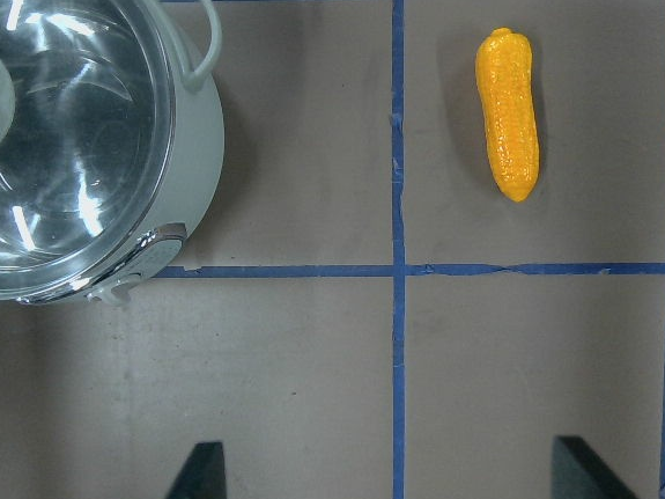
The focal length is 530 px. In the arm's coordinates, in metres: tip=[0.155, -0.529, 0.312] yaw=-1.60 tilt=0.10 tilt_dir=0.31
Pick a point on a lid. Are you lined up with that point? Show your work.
Lid: pixel (37, 202)
Going straight down, the gripper lands at: (372, 324)
Offset right in the image ≈ -0.229 m
Offset up in the image ≈ 0.099 m
Image right, in the arm's axes = (cos(yaw), sin(yaw)) = (cos(-1.60), sin(-1.60)) = (-0.029, -1.000)
Image up, in the arm's axes = (-sin(yaw), cos(yaw)) = (1.000, -0.029)
Move = offset right × image right + offset up × image up = -0.229 × (-0.029, -1.000) + 0.099 × (1.000, -0.029) = (0.106, 0.226) m
Target = tip + move = (0.155, -0.529) + (0.106, 0.226) = (0.261, -0.303) m
Length of the move = √(0.106² + 0.226²) = 0.250 m
Lined up (within 0.02 m)? 0.250 ≥ 0.02, so no
